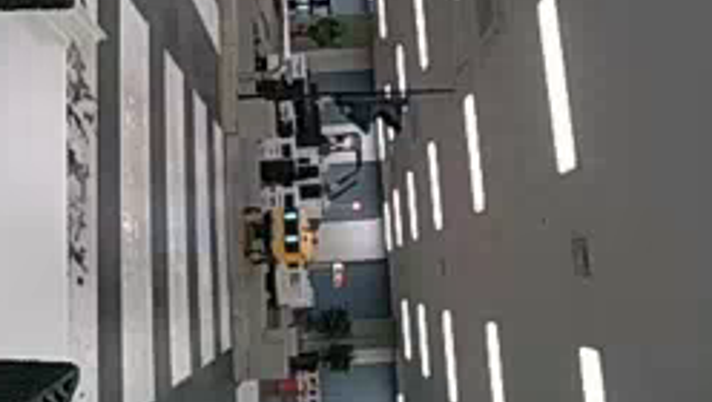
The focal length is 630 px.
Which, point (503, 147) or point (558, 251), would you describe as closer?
point (558, 251)

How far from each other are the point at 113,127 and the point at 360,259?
9.293 m

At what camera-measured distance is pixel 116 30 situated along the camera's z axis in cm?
311.7

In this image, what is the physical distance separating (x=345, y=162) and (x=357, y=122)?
5.124 metres

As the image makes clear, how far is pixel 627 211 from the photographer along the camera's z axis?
3.596 metres

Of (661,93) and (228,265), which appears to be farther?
(228,265)

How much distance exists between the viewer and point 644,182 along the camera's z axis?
3.389m

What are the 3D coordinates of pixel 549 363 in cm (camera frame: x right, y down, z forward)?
(146.7, 123.9, 493.7)

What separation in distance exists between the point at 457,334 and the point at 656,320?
191.20 inches

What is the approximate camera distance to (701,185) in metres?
2.889

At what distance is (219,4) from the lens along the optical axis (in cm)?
665.6

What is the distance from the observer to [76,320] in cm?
243.9

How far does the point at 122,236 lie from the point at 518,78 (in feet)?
11.652

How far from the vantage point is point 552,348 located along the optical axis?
4874 millimetres

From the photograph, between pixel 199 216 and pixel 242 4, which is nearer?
pixel 199 216

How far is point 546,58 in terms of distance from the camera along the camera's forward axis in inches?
177.31

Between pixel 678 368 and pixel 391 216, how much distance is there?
8.706 meters

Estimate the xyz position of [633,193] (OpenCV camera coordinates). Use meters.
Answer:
(1.494, -0.042, 3.510)

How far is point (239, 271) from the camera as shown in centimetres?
680.1

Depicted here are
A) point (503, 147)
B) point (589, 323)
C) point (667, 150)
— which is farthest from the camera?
point (503, 147)

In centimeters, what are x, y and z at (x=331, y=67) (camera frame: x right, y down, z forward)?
(-41.9, -218.9, 1015.2)

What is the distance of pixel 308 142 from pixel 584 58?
662.7 centimetres

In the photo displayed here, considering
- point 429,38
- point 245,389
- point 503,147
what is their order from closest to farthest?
point 503,147
point 245,389
point 429,38
